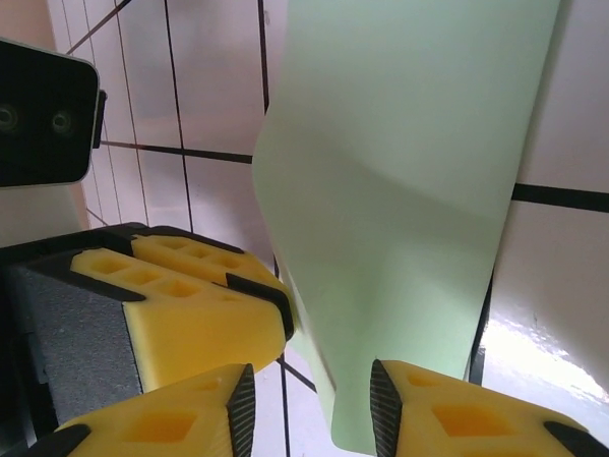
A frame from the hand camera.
**Question:** How much further away from here is the surface at (225,107) than the surface at (599,5), in cm? Just the number.
**Answer:** 12.1

**Question:** In this picture, how far from the camera is the surface at (130,235), in cm? Just the number.
**Answer:** 14.3

**Question:** dist the surface at (130,235) to the surface at (142,291), in cm? Just the number.
**Answer:** 4.8

**Question:** Of the surface at (142,291) and the surface at (81,74), which is a longer way from the camera?
**Answer:** surface at (81,74)

**Question:** Range to the surface at (518,88), in cm? Just the number.
**Answer:** 8.9

**Question:** How far back from the lens is the surface at (490,115), in cm? Just the number.
**Answer:** 9.5

